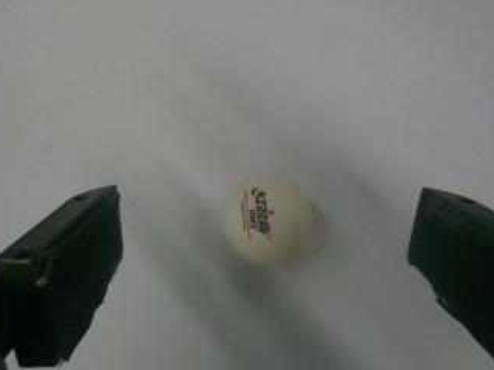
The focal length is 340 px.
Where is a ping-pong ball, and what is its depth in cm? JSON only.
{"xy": [266, 210], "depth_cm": 13.2}
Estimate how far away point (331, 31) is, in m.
0.208
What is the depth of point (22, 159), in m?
0.184
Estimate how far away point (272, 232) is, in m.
0.132
